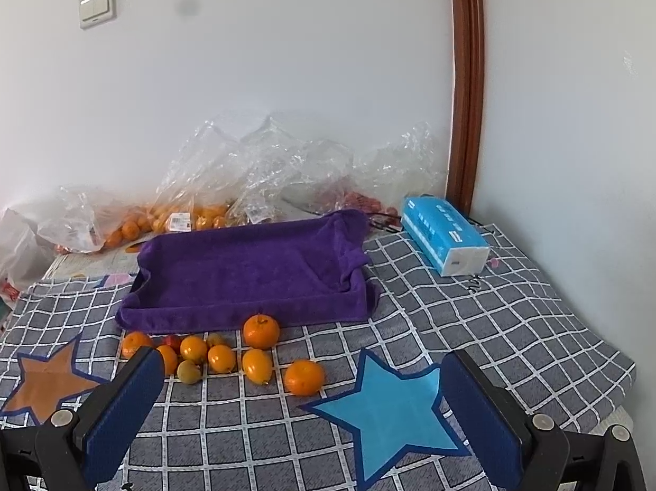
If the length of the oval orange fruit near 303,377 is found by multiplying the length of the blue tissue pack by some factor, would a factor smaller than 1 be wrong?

no

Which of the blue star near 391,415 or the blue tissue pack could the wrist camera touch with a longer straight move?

the blue tissue pack

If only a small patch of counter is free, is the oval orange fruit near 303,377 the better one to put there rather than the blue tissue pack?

yes

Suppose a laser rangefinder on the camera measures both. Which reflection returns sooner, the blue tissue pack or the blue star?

the blue star

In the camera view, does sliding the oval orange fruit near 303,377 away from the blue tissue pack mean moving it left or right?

left

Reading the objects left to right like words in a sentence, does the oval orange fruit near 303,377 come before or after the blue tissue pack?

before

